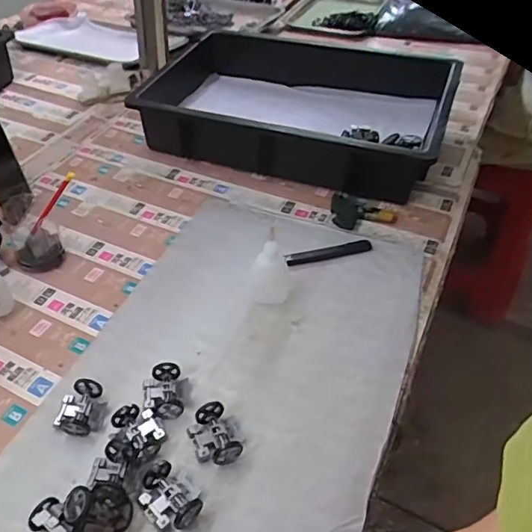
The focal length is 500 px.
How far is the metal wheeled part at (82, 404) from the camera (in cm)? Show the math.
Endpoints: (93, 379), (71, 435)
Actual span ≈ 5.6 cm
Apparent span = √((93 − 71)² + (435 − 379)²) = 60 px
Distance from the camera = focal length × actual span ÷ apparent span = 500 × 5.6 ÷ 60 = 46.7 cm
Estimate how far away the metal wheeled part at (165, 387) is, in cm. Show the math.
Endpoints: (163, 362), (163, 419)
Actual span ≈ 5.6 cm
Apparent span = 419 − 362 = 57 px
Distance from the camera = focal length × actual span ÷ apparent span = 500 × 5.6 ÷ 57 = 49.1 cm
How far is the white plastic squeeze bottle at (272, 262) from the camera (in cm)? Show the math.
Endpoints: (271, 227), (278, 304)
Actual span ≈ 8.7 cm
Apparent span = √((278 − 271)² + (304 − 227)²) = 77 px
Distance from the camera = focal length × actual span ÷ apparent span = 500 × 8.7 ÷ 77 = 56.5 cm
